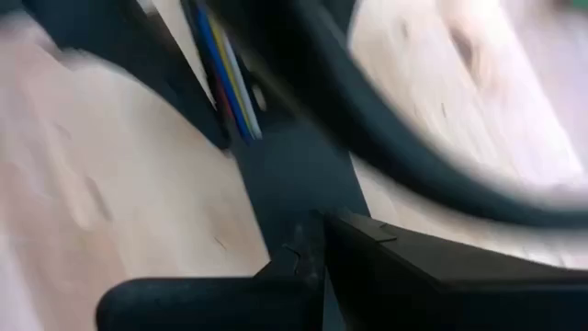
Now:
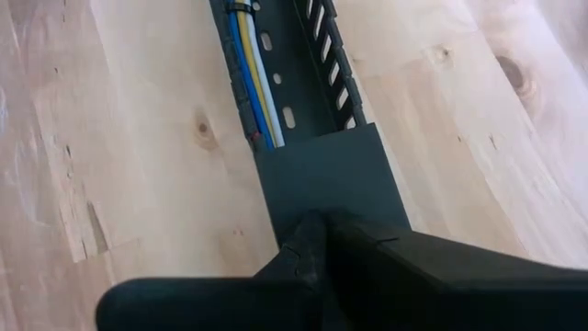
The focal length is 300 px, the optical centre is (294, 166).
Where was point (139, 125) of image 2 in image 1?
[126, 106]
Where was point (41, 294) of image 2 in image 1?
[55, 257]
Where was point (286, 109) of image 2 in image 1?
[256, 91]
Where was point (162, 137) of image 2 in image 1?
[148, 116]
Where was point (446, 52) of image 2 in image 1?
[404, 29]
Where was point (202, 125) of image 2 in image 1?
hidden
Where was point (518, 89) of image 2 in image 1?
[467, 62]
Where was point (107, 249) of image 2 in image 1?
[108, 217]
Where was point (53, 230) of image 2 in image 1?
[59, 203]
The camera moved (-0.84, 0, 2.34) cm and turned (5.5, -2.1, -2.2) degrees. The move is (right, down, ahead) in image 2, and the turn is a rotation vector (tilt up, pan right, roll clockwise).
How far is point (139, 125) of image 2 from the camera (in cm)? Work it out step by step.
Same point in image 1: (126, 106)
Lens distortion: small
Without the rotation = (126, 106) rotated by (-5.5, 2.1, 2.2) degrees = (144, 130)
Disparity in x = 144 − 139 = 5 px, too small to triangulate
Depth by eye ≈ 16.6 cm
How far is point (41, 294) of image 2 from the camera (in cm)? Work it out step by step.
Same point in image 1: (55, 257)
Lens distortion: small
Without the rotation = (55, 257) rotated by (-5.5, 2.1, 2.2) degrees = (61, 277)
Disparity in x = 61 − 41 = 20 px
Pixels from centre = 61 − 294 = -233 px
Depth = (focal length × move right − pixels from centre × move ahead) ÷ disparity = (300 × (-0.84) − (-233) × 2.34) ÷ 20 = (-252 − (-545.22)) ÷ 20 = 293.22 ÷ 20 = 14.7 cm
